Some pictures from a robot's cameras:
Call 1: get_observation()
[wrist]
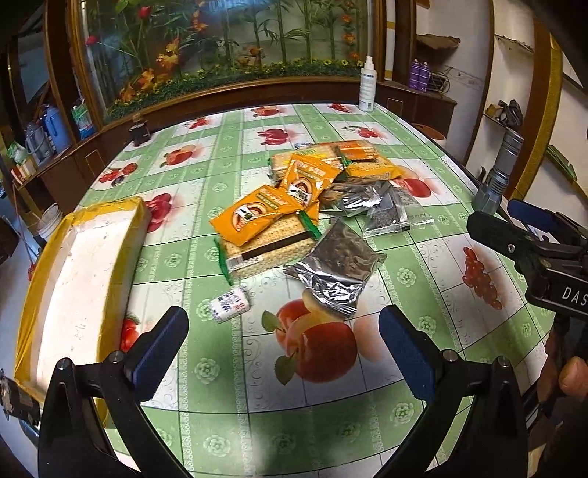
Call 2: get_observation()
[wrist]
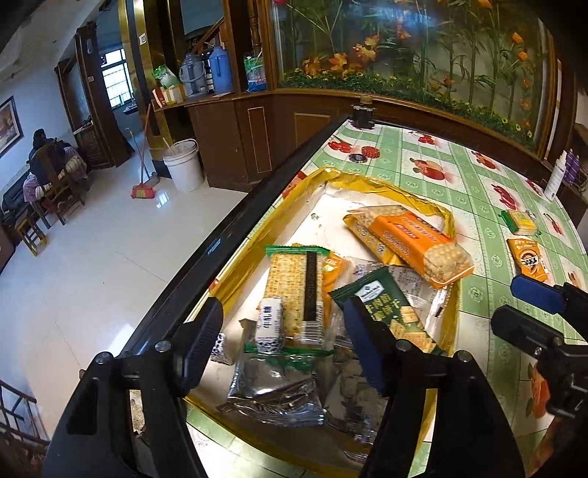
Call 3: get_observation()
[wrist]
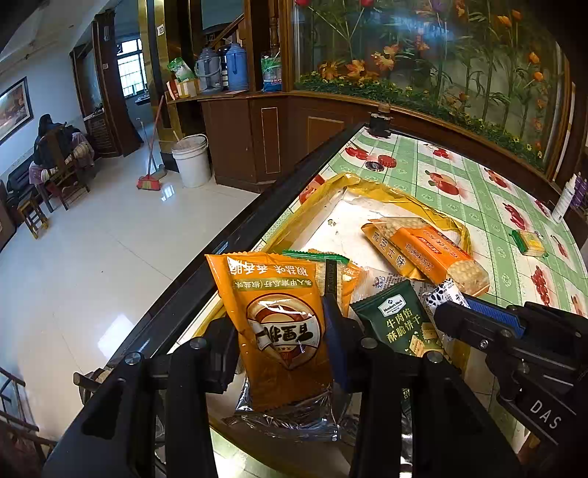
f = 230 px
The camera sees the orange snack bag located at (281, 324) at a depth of 10.0 cm.
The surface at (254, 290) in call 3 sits 10.5 cm from the camera.
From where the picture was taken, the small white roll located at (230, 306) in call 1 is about 18.7 cm away.
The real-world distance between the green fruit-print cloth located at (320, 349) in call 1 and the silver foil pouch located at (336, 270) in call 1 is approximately 6.9 cm.
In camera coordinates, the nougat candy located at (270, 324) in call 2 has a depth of 12.7 cm.
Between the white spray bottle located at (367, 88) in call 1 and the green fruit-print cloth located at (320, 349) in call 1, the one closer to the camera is the green fruit-print cloth.
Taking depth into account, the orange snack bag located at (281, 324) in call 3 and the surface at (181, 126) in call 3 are 204.5 cm apart.
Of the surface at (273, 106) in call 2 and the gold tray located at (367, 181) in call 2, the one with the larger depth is the surface at (273, 106) in call 2.
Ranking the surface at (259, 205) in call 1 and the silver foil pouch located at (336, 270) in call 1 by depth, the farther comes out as the surface at (259, 205) in call 1.
